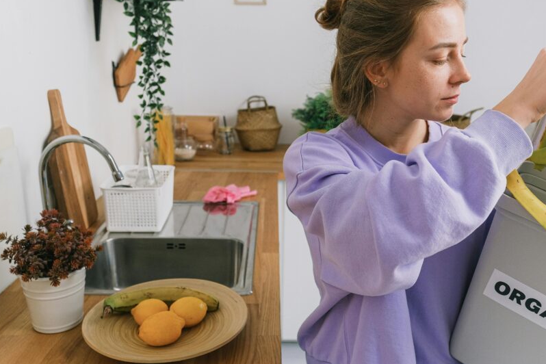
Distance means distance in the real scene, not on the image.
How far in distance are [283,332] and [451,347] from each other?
1.57m

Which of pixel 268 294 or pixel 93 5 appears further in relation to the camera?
pixel 93 5

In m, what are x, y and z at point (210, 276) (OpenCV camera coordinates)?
(-0.18, 0.28, 1.57)

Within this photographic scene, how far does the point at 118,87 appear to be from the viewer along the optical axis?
1.97m

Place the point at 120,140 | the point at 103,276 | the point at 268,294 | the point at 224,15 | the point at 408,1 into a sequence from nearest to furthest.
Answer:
the point at 408,1
the point at 268,294
the point at 103,276
the point at 120,140
the point at 224,15

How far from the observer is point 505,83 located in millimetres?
2710

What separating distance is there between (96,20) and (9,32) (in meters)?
0.55

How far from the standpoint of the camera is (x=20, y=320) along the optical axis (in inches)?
42.3

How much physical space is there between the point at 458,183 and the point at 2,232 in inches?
39.1

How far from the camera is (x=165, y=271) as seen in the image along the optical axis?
5.15ft

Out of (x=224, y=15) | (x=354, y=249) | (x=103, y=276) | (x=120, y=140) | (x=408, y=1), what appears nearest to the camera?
(x=354, y=249)

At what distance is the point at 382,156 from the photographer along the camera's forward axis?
0.88 m

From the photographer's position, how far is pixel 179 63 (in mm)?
2637

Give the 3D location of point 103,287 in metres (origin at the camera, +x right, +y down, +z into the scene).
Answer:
(-0.46, 0.29, 1.48)

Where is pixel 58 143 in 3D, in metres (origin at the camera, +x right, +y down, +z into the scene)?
(-0.50, -0.09, 1.26)

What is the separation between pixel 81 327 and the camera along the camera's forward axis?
1.05m

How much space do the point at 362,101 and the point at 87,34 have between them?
112cm

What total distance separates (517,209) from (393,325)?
25cm

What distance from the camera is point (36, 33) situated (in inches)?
53.0

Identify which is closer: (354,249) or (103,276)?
(354,249)

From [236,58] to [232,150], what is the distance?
0.47 meters

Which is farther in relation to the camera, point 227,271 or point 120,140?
point 120,140

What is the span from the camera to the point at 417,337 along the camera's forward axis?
819mm
